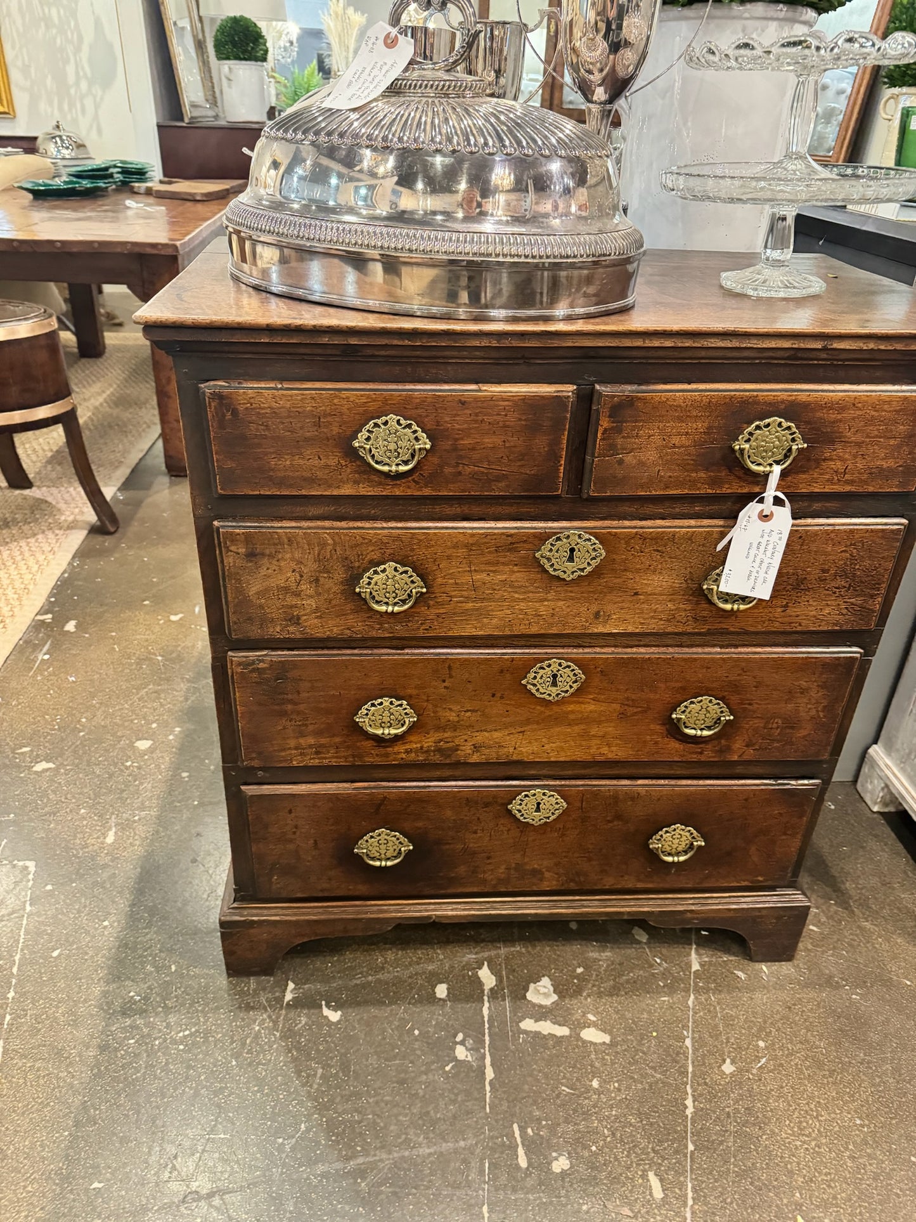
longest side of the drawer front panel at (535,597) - 0.8 m
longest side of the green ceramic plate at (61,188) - 0.3 m
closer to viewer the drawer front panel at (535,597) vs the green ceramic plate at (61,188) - The drawer front panel
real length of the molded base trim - 0.8 m
